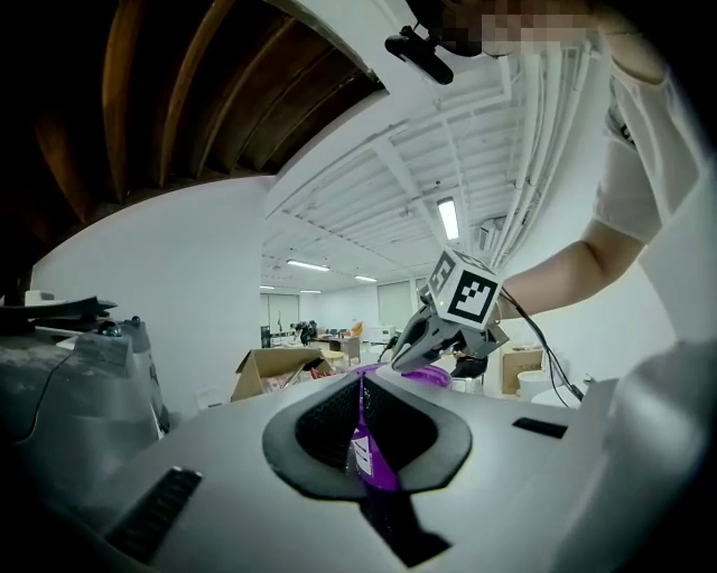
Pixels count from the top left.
How far away does the point at (368, 148) sit from the point where this was shot? Answer in a sentence.
The point at (368, 148) lies at roughly 1.09 m from the camera.

How far away does the purple bowl at (433, 378) sit from the point where this was shot? Answer in a sentence.
The purple bowl at (433, 378) lies at roughly 0.24 m from the camera.

How far away does the point at (346, 247) sit from the point where this was shot? Answer in a sentence.
The point at (346, 247) lies at roughly 3.54 m from the camera.

How far away does the point at (244, 219) sit from the point where this was shot? Answer in a sentence.
The point at (244, 219) lies at roughly 1.26 m from the camera.

How far away does the point at (244, 329) sit from the point where this was shot? Answer in a sentence.
The point at (244, 329) lies at roughly 1.25 m from the camera.

How far away does the point at (270, 235) sit from the point where this was shot? Answer in a sentence.
The point at (270, 235) lies at roughly 2.77 m from the camera.

Check whether the distance from the camera to the point at (307, 360) exceeds 2.2 m. Yes or no?
no

Give me the direct distance from the point at (346, 247) to the purple bowl at (433, 378). Answer in a sentence.
The actual distance between the point at (346, 247) and the purple bowl at (433, 378) is close to 3.48 m.

